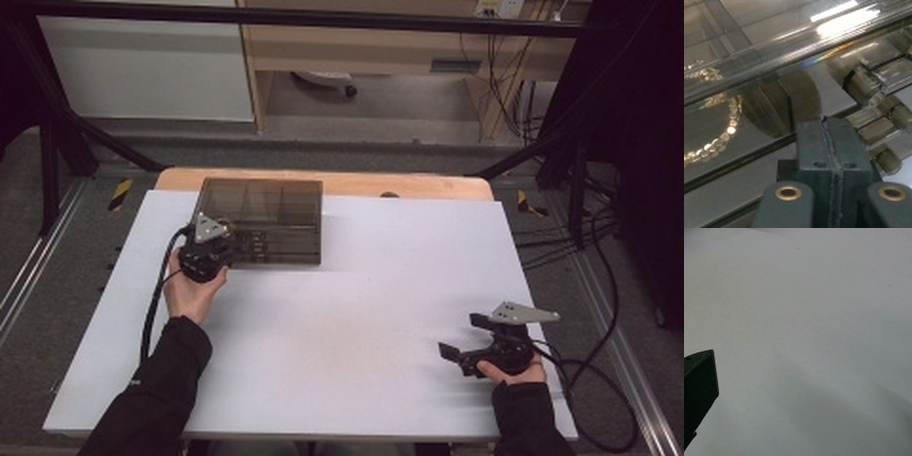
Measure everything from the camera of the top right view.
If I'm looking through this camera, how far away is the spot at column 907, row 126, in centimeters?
I'd estimate 12.9 cm.
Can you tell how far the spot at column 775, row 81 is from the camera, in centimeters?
The depth is 8.5 cm.
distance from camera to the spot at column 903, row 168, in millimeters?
176 mm, roughly.
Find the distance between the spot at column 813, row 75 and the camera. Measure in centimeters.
Estimated at 9.3 cm.
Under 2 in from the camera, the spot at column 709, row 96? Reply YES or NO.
NO
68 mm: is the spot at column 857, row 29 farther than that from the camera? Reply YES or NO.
YES
